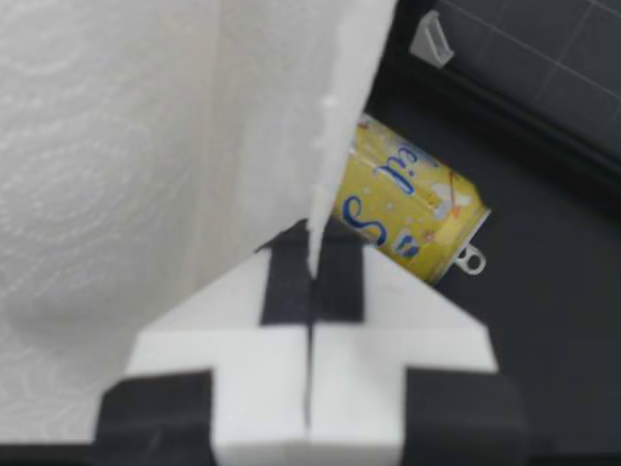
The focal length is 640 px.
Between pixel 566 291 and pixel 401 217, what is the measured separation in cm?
13.1

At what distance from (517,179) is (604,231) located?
2.70 inches

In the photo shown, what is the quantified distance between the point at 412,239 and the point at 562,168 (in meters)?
0.18

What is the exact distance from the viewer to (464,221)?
34.0cm

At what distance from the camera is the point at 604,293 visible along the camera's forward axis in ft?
1.31

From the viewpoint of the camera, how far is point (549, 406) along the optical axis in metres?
0.34

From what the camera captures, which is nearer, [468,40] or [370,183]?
[370,183]

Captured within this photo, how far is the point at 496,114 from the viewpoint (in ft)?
1.59

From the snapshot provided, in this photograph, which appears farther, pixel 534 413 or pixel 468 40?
pixel 468 40

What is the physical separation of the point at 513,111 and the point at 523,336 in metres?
0.20

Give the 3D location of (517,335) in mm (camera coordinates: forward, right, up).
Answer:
(366, 120, -59)

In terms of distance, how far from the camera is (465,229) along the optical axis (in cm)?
34.3

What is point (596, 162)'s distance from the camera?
1.535 ft

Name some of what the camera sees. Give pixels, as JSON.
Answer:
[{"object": "sheet", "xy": [294, 93]}]

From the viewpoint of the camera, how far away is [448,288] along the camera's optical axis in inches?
14.87

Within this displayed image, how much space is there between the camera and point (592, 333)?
37.7cm

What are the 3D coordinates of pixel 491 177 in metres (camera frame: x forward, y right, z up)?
(0.450, 0.128, 0.039)
